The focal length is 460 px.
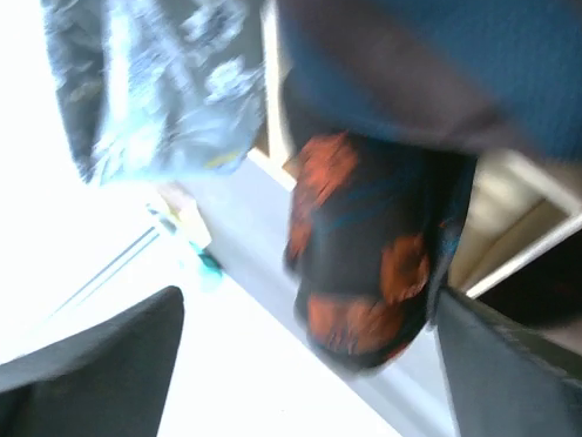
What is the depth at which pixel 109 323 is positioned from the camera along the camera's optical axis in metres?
0.11

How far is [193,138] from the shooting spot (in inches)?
7.37

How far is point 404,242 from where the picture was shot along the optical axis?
4.52 inches

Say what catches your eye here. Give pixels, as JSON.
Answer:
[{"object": "grey tie", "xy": [156, 62]}, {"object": "black-and-orange tie", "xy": [370, 248]}]

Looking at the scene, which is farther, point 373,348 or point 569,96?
point 373,348

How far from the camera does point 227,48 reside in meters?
0.16

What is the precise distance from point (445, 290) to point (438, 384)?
0.36 meters

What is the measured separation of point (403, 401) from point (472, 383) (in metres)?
0.56

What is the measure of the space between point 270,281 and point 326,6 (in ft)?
2.05

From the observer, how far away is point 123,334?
103 millimetres

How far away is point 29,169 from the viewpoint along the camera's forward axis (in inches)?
27.11

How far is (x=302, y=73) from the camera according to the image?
10.4cm

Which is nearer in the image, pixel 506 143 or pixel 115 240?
pixel 506 143

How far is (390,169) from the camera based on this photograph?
11.2 cm

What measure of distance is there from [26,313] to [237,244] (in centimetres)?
52.6

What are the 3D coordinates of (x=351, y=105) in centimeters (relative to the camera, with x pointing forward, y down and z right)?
(9.8, -2.4, 1.3)

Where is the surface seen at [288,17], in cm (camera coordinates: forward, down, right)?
(9.3, -4.0, 0.0)

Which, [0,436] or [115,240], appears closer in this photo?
[0,436]
